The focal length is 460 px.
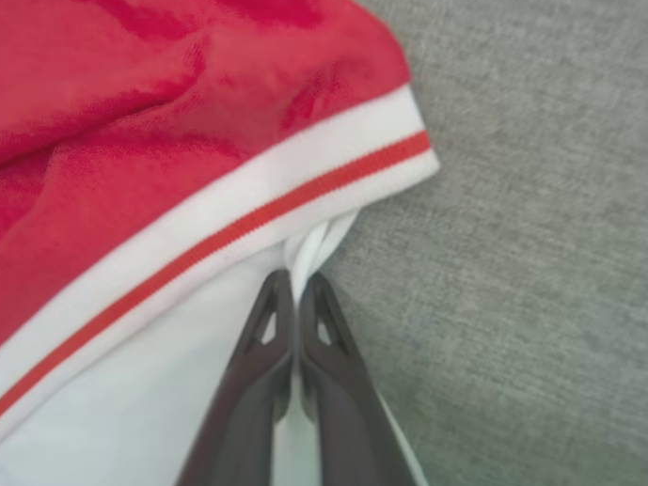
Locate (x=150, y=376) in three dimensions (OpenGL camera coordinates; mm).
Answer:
(-40, -31, -102)

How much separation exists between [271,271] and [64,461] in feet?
0.239

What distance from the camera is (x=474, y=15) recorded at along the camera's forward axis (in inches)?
3.32

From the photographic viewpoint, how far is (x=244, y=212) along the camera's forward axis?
0.091 m

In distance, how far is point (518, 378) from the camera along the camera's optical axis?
0.091 metres

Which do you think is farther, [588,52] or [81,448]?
[81,448]

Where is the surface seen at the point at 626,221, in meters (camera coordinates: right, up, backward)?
(0.053, 0.004, -0.085)

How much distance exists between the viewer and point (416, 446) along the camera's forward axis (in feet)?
0.318

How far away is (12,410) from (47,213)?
53 millimetres

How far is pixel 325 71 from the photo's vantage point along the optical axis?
8.3 centimetres

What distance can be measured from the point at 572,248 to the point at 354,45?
5.3cm

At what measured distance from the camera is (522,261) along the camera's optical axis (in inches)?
3.48

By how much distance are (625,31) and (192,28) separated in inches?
3.05

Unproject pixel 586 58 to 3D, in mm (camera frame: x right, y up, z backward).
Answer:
(45, 32, -83)

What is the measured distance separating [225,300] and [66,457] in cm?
5.9

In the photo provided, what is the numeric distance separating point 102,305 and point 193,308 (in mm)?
21

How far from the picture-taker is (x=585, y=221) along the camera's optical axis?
0.086 meters

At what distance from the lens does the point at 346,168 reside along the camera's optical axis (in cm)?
8.6

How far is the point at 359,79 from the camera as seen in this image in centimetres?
8.3
